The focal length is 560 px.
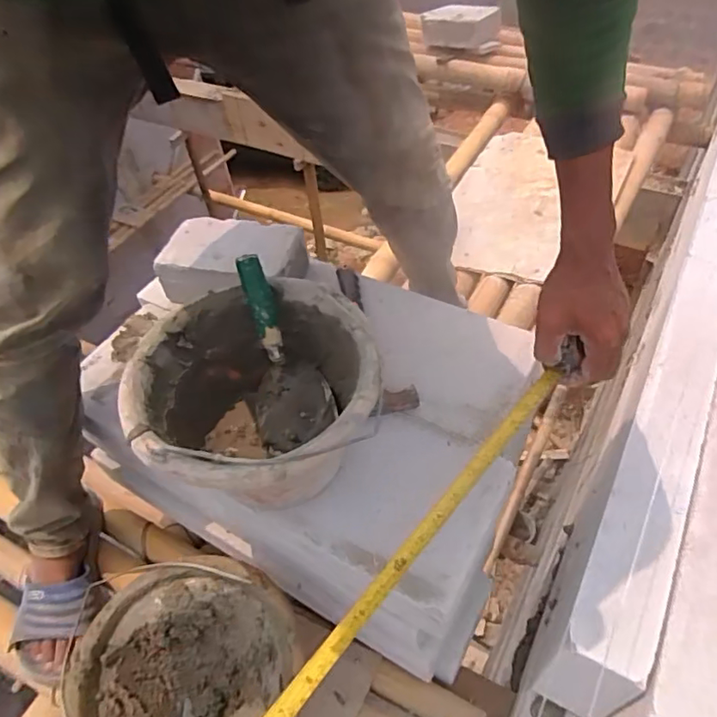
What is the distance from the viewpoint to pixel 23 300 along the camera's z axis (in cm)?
52.3

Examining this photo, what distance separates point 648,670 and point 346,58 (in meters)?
0.666

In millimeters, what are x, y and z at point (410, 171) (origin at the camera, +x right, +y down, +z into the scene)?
(66, -239, 715)

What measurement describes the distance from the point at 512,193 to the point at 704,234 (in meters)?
0.653

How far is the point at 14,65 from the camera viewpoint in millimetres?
456

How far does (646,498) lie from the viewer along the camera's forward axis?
0.590 metres

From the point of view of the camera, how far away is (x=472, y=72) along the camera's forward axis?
69.76 inches

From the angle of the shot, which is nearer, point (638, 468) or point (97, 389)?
point (638, 468)

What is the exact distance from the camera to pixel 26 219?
49.2 cm

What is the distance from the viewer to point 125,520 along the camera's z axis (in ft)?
2.950

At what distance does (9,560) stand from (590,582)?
0.916 metres

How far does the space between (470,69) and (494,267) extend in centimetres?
84.3

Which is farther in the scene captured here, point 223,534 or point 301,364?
point 223,534

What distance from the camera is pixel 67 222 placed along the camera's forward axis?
1.689ft

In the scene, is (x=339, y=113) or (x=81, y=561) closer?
(x=339, y=113)

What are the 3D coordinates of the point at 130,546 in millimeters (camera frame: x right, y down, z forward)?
(-358, 294, 877)

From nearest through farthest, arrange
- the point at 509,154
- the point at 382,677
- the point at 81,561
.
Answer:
the point at 382,677 < the point at 81,561 < the point at 509,154

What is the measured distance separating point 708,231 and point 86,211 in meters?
0.866

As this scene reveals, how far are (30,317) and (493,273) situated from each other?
3.269 feet

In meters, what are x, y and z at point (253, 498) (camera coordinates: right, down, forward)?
(-0.111, 0.147, 0.587)

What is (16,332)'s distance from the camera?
534 millimetres

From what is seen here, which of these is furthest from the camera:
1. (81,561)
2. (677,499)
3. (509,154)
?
(509,154)

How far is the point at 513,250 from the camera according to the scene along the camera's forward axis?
1.326 meters
